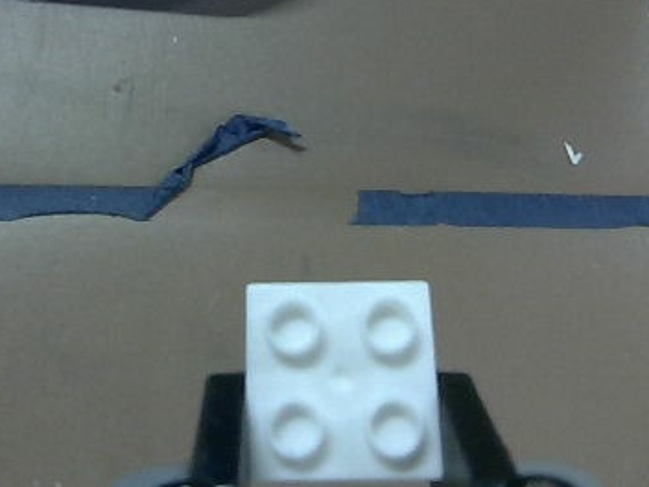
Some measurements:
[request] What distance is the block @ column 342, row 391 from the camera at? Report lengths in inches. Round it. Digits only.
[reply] 6
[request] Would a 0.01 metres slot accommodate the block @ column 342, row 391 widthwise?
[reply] no
